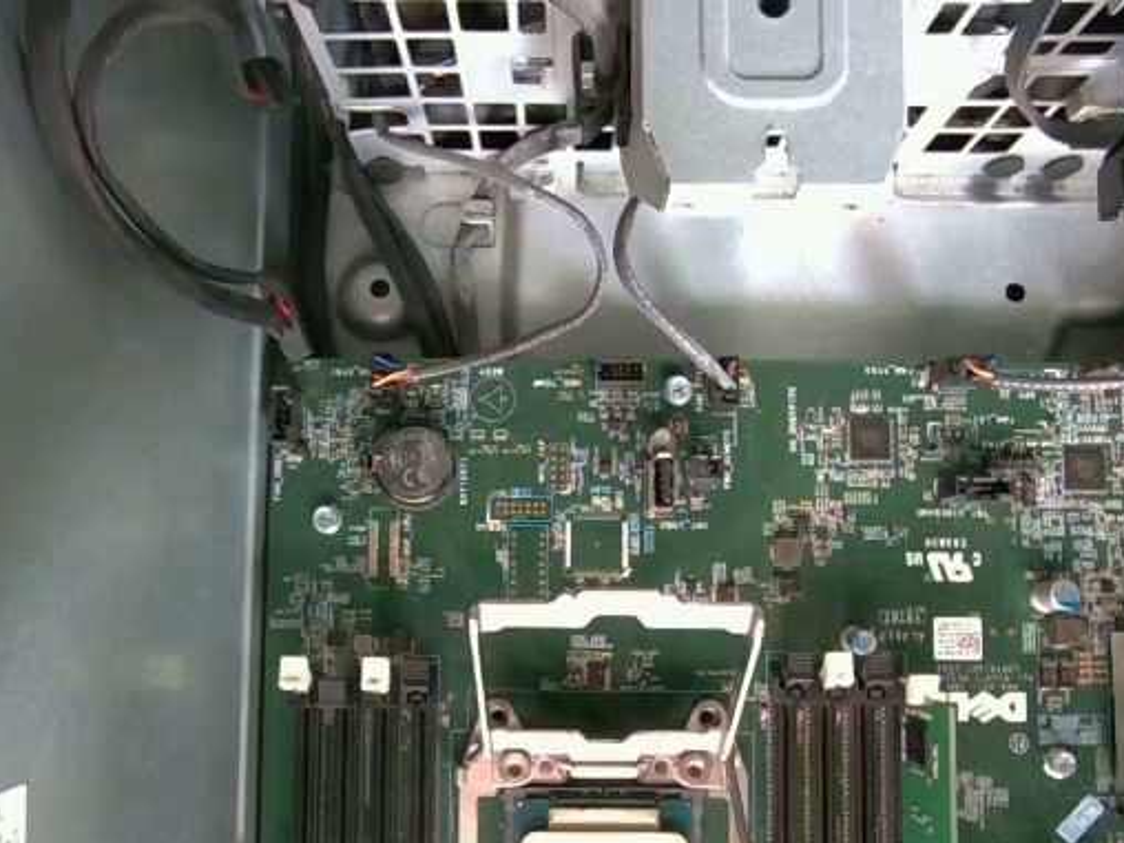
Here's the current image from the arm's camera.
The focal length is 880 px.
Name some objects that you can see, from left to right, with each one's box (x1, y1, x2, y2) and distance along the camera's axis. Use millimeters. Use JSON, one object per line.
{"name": "black cable", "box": [24, 0, 294, 336], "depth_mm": 147}
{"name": "black cable", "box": [290, 46, 339, 358], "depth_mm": 255}
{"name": "metal cpu socket bracket", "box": [467, 591, 766, 788], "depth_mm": 222}

